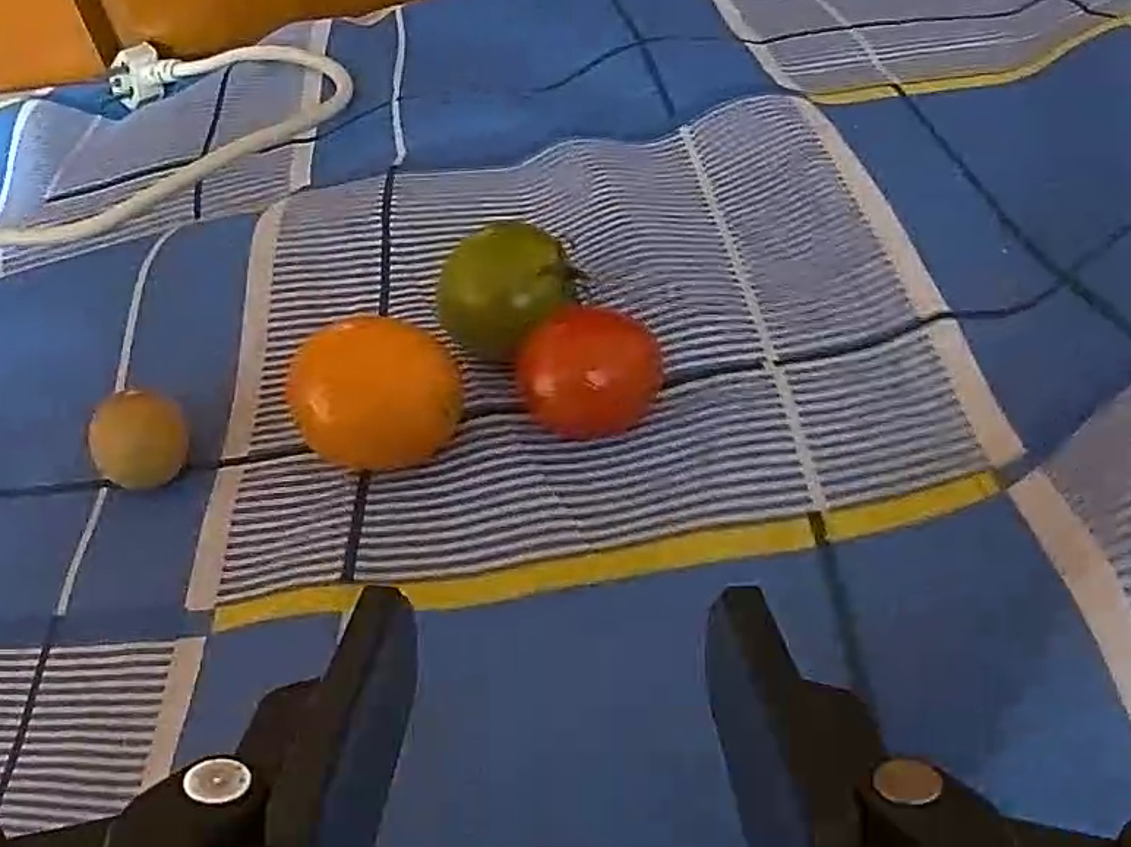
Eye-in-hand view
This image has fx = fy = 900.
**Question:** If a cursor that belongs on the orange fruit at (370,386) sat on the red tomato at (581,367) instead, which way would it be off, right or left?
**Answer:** right

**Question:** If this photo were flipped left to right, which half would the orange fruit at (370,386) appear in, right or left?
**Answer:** right

